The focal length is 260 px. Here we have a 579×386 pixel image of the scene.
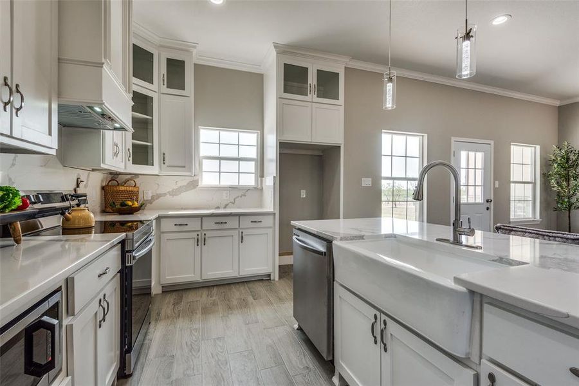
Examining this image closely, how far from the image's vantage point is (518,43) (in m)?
3.27

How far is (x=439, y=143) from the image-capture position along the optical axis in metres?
4.30

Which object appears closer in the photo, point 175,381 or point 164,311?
point 175,381

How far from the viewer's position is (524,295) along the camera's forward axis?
0.64 metres

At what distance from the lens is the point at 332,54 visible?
349 cm

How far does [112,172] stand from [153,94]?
1016mm

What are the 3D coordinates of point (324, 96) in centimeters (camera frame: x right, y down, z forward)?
(48, -132, 358)

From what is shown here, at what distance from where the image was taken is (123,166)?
2.54m

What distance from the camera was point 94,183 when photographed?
2.67 metres

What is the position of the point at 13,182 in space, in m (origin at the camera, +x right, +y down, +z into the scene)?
(-1.54, -0.06, 1.46)

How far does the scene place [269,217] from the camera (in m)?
3.33

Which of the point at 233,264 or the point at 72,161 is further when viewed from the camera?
the point at 233,264

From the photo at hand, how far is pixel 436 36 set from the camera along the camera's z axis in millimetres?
3125

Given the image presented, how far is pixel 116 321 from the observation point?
58.5 inches

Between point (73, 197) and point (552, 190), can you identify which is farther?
point (552, 190)

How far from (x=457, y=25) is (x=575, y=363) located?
3.48 m

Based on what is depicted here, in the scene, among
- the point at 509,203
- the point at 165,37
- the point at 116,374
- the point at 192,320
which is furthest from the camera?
the point at 509,203

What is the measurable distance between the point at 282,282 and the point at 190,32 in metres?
3.18

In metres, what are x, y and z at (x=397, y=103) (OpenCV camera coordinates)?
(1.68, -1.38, 4.04)

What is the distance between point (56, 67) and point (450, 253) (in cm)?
217

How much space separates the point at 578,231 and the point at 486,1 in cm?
508

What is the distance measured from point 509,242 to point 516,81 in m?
4.61

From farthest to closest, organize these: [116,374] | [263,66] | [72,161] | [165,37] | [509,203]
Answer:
[509,203]
[263,66]
[165,37]
[72,161]
[116,374]
